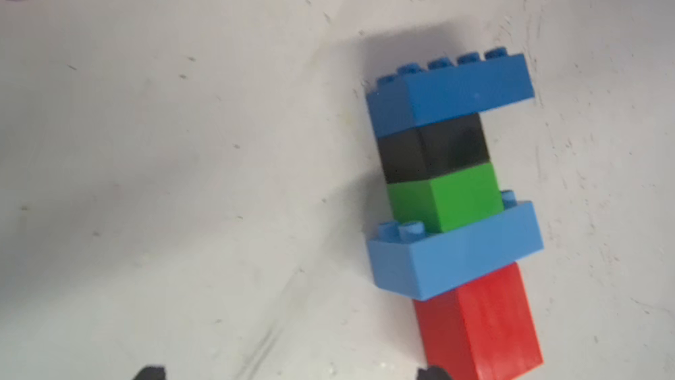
Okay, and how long is the green brick?
1: 0.025 meters 2: 0.045 meters
2: 0.045 meters
I'd like the distance from the camera to the green brick.
1: 0.606 meters 2: 0.183 meters 3: 0.333 meters 4: 1.103 meters
2: 0.183 meters
